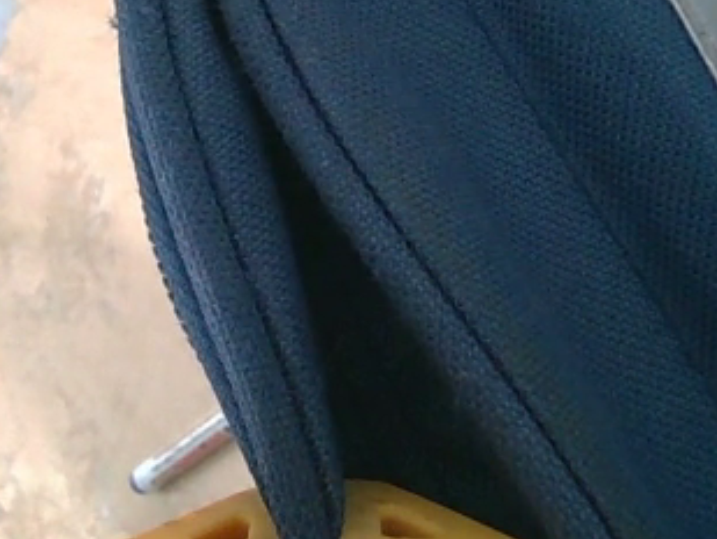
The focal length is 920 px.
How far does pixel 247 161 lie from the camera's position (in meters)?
0.081

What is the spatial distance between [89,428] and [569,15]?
0.446m

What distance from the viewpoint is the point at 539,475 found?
0.082m

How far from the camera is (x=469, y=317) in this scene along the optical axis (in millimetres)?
83

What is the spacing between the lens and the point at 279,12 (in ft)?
0.280

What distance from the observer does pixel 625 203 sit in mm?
109

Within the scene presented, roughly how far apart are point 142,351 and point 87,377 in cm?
5.8

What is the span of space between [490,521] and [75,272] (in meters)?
0.486

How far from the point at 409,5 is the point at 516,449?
46 mm

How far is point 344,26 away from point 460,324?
3.1 centimetres

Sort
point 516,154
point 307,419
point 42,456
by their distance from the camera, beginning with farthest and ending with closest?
point 42,456
point 516,154
point 307,419

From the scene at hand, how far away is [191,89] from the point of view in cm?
8.1

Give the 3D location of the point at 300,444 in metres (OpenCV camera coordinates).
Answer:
(-0.005, 0.014, 0.076)

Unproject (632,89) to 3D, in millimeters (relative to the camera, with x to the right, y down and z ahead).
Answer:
(32, -21, 108)

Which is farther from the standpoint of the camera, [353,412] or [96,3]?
[96,3]

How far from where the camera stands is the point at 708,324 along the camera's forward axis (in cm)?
11.0

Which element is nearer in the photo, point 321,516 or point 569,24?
point 321,516

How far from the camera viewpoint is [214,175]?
0.080 meters

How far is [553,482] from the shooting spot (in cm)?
8.2

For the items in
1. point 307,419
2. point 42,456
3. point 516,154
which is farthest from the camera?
point 42,456

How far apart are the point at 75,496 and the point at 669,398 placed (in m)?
0.459

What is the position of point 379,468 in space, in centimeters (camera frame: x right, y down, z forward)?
(0.2, 2.0, 9.3)
